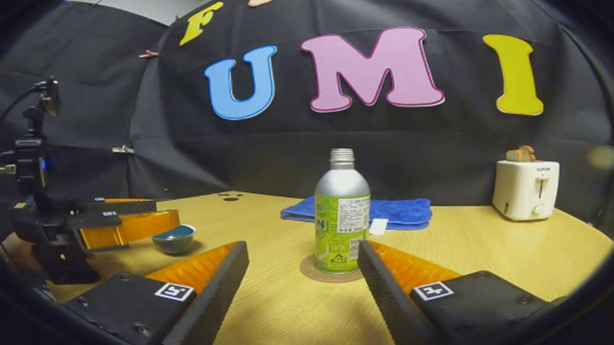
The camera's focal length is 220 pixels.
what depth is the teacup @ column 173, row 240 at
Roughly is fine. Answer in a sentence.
It's about 265 mm away.
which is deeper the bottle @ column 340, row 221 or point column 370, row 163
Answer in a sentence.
Point column 370, row 163 sits farther back.
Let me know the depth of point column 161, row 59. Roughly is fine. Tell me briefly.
Depth: 615 mm.
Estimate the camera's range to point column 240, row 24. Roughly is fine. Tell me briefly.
Depth: 586 mm.
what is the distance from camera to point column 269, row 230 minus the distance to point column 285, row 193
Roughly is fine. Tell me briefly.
Estimated -304 mm.
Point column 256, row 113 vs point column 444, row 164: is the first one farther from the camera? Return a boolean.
true
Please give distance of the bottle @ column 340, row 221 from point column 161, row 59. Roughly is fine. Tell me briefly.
About 987 mm, straight-line.
